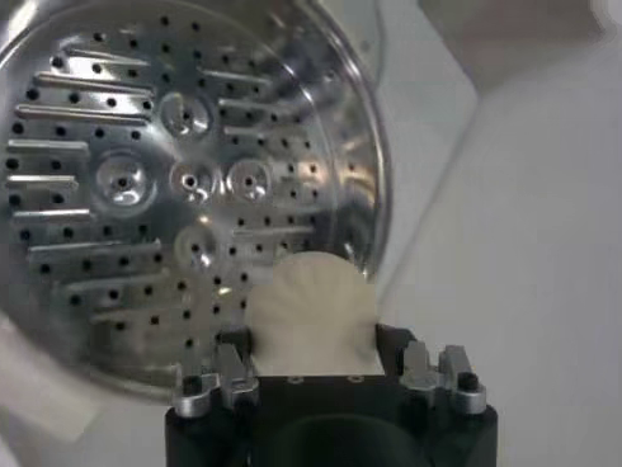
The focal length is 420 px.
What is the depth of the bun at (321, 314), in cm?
22.8
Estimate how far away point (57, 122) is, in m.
0.283
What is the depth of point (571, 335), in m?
0.416
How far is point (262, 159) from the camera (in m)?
0.364
